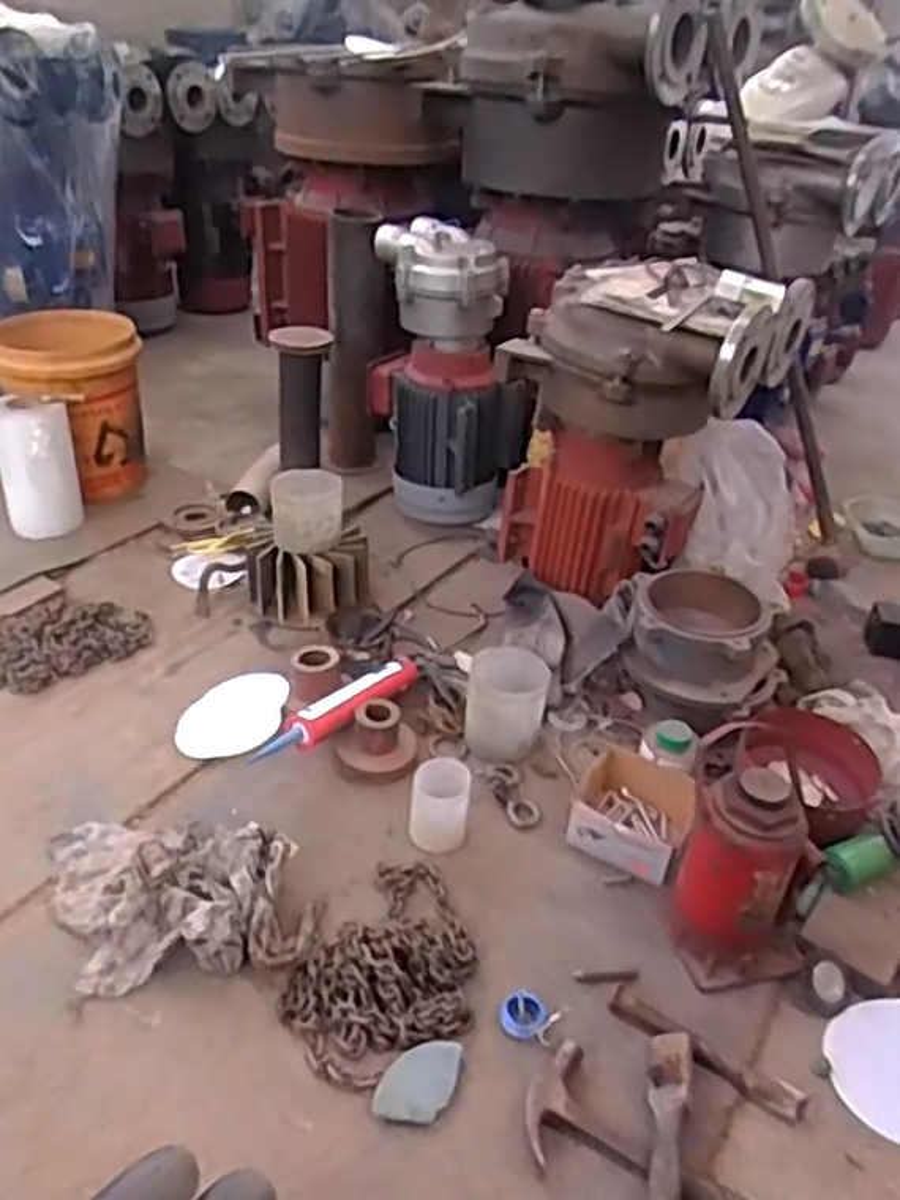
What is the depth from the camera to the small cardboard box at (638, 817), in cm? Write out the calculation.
Edge pixels: (578, 787), (685, 837)
Physical size across the line of sight ≈ 16.4 cm
Size in the image = sqrt((685 - 578)^2 + (837 - 787)^2) = 118 px
Focal length ≈ 950 px
Depth = focal length * physical size / size in the image = 950 * 16.4 / 118 = 132.0 cm
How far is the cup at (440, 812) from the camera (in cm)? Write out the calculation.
Edge pixels: (444, 756), (434, 854)
Physical size across the line of sight ≈ 13.3 cm
Size in the image = sqrt((444 - 434)^2 + (854 - 756)^2) = 99 px
Depth = focal length * physical size / size in the image = 950 * 13.3 / 99 = 127.6 cm
